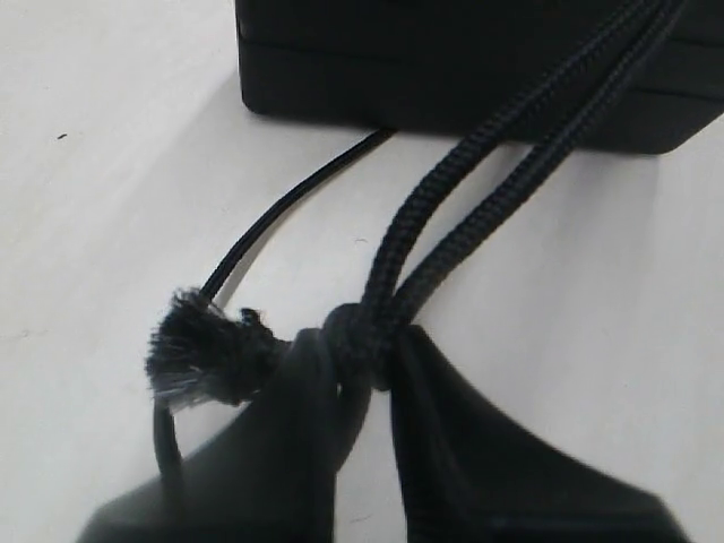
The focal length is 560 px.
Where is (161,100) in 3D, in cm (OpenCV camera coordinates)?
(-11.7, -8.6, 32.9)

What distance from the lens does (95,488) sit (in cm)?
25.8

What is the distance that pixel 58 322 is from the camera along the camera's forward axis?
28.1 centimetres

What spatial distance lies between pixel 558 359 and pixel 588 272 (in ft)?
0.19

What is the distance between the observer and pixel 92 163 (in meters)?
0.31

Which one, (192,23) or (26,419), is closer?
(26,419)

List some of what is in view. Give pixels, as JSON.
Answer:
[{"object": "knot", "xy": [205, 356]}]

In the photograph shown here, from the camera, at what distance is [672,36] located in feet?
0.82

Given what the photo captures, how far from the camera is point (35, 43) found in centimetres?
33.1

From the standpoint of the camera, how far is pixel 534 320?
0.32 metres

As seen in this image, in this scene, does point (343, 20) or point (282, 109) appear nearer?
point (343, 20)

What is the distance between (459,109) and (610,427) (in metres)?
0.19

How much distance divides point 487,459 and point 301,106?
10.83 inches

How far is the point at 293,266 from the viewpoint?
0.31 m

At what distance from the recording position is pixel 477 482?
0.06 metres

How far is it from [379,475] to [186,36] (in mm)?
277

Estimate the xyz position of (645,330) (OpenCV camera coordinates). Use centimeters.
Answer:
(16.3, 4.8, 32.2)
